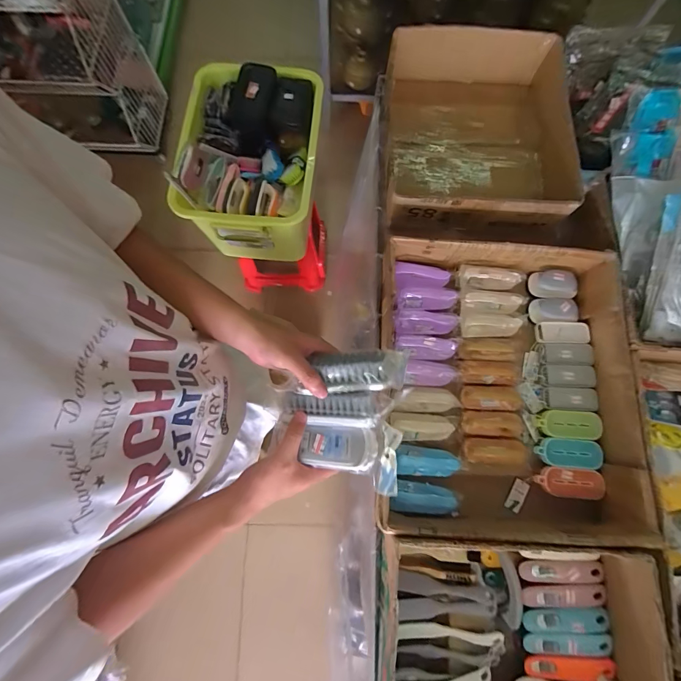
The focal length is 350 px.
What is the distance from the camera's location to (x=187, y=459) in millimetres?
396

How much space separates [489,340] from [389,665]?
2.074ft

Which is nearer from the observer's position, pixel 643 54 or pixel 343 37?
pixel 643 54

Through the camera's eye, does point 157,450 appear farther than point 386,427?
No

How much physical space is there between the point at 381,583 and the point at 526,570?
0.939 feet

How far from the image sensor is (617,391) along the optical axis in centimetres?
71.3

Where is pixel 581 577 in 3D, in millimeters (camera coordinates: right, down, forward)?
(469, 461, 677)

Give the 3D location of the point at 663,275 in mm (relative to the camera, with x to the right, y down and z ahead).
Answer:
(655, -132, 706)

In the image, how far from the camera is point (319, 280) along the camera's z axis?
164.1cm

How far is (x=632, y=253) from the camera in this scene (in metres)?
0.763

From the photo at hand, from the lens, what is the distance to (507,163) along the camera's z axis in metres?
0.933

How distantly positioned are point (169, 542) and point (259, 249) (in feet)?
2.921

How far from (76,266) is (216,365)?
0.238 meters

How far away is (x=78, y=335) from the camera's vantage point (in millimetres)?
260

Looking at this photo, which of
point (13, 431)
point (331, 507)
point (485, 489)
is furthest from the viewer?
point (331, 507)

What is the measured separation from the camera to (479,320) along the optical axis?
2.549ft

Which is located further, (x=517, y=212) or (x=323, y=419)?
(x=517, y=212)

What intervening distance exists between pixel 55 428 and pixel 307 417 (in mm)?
264

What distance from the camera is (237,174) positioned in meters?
0.989

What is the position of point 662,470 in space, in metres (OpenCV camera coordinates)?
(0.655, 0.263, 0.707)

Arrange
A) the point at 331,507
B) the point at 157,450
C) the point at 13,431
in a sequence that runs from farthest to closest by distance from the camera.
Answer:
the point at 331,507
the point at 157,450
the point at 13,431

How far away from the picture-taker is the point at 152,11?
1.998m

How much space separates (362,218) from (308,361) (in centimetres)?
92.8
